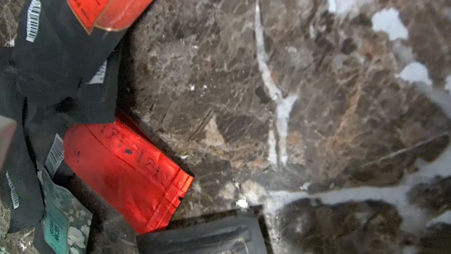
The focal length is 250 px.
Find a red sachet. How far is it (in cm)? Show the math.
Pixel: (111, 155)
Endpoints: (78, 124), (174, 212)
Size in pixels = √((174 - 78)² + (212 - 124)²) = 130 px
True size ≈ 8.4 cm
Depth = focal length · true size / size in pixels = 250 · 8.4 / 130 = 16.2 cm
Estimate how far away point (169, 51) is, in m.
0.145
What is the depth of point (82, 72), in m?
0.157
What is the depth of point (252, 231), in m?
0.126
